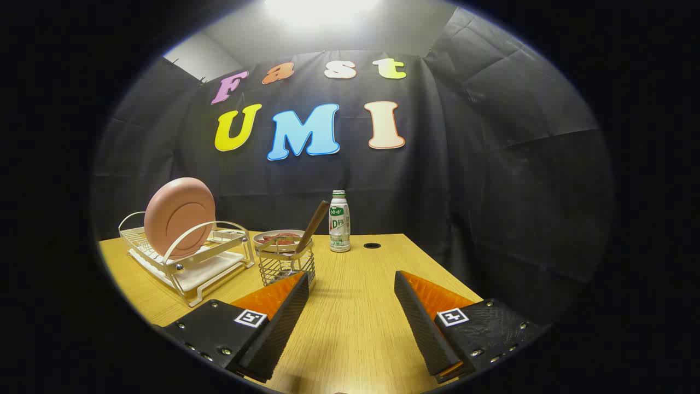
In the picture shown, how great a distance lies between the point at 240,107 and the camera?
735 mm

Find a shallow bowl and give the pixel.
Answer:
(263, 238)

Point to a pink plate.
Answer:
[179, 216]

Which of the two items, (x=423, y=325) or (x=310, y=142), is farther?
(x=310, y=142)

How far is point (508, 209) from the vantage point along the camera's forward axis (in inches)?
16.18

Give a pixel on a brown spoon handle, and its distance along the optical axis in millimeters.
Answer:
(313, 225), 267 millimeters

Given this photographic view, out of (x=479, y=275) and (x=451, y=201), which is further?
(x=451, y=201)

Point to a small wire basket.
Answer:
(286, 266)

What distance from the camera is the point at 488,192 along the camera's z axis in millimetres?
494

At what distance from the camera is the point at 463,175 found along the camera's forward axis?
61.6cm

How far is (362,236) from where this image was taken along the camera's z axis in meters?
0.71

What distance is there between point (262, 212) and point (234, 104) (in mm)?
810

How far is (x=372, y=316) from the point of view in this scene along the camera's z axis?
0.22 meters

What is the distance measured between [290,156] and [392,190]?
1.601ft

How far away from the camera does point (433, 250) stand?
74.9 centimetres

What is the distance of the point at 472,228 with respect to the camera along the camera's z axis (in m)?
0.57

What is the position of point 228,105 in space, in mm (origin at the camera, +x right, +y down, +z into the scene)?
(-799, -710, 734)

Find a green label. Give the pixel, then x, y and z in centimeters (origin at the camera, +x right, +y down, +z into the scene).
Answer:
[339,222], at (-4.9, 6.0, 51.0)

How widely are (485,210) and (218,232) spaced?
842 millimetres

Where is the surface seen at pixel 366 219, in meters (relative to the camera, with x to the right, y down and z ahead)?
(0.044, 0.075, 0.750)

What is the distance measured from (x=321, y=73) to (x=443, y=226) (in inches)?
44.14

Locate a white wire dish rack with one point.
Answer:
(188, 260)

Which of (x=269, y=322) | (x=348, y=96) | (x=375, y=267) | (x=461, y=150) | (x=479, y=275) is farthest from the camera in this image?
(x=348, y=96)
